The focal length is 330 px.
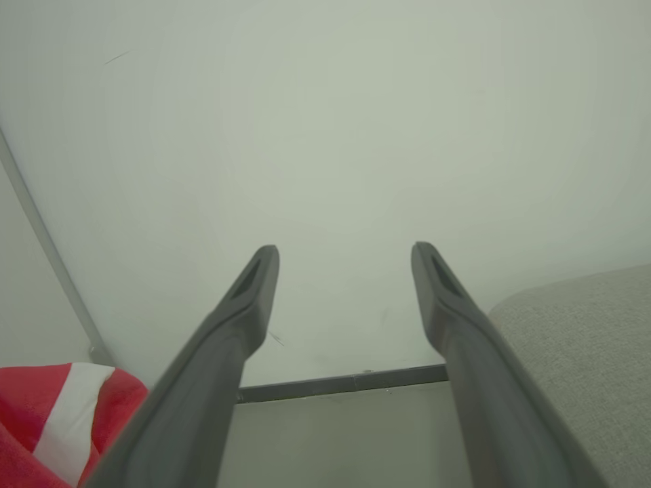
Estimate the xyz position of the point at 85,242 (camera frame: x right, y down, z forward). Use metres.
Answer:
(-0.584, -0.002, 0.826)

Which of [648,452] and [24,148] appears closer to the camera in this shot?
[648,452]

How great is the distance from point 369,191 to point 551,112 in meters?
0.332

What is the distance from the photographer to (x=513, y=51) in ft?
1.823

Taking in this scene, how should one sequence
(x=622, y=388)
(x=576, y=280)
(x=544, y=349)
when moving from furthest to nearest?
(x=576, y=280) → (x=544, y=349) → (x=622, y=388)

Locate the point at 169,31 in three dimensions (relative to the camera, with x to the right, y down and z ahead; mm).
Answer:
(-285, -388, 643)

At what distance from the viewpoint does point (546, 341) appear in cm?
34.4

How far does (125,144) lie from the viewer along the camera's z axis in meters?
0.726

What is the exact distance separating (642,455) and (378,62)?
24.01 inches

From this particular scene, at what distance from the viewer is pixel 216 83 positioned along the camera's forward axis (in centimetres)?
65.6

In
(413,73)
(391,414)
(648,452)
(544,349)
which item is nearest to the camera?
(648,452)

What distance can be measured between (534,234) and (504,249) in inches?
2.35

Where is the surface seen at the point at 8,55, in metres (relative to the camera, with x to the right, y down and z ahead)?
(-0.658, -0.393, 0.707)

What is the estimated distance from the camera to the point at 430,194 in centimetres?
65.6

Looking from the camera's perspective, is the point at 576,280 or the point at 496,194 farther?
the point at 496,194

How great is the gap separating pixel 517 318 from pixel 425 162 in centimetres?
34.0

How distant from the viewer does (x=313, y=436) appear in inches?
29.09

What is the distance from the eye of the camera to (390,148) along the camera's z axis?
25.22 inches

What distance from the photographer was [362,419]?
748 mm

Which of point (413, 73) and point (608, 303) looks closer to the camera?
point (608, 303)

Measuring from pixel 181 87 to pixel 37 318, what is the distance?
62.7cm

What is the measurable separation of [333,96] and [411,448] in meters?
0.696

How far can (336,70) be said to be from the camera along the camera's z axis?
2.013ft
